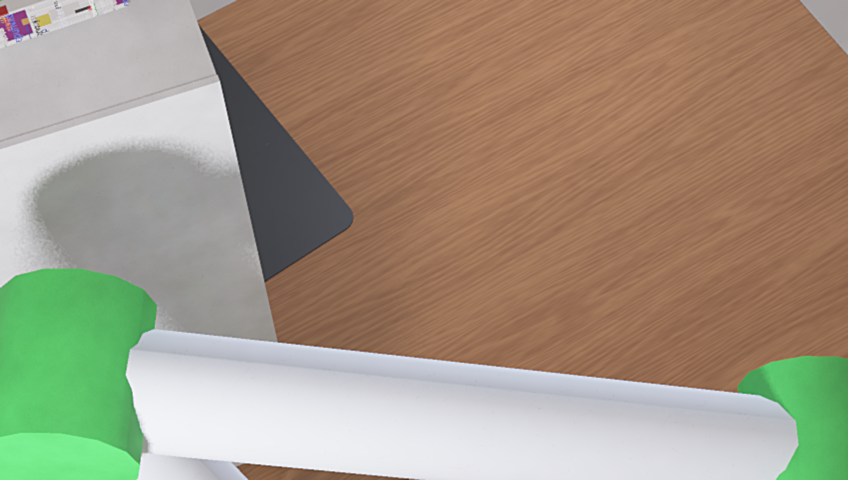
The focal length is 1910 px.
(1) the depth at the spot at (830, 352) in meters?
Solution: 1.90 meters
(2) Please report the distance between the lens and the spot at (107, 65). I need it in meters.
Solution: 1.31 meters
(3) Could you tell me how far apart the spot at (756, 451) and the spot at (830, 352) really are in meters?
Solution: 0.61 meters
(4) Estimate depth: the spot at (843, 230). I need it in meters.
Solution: 1.97 meters
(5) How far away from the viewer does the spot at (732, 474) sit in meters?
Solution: 1.32 meters
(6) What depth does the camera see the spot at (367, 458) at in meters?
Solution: 1.27 meters
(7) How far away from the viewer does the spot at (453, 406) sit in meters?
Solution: 1.27 meters
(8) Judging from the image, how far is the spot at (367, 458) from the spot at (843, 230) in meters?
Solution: 0.86 meters
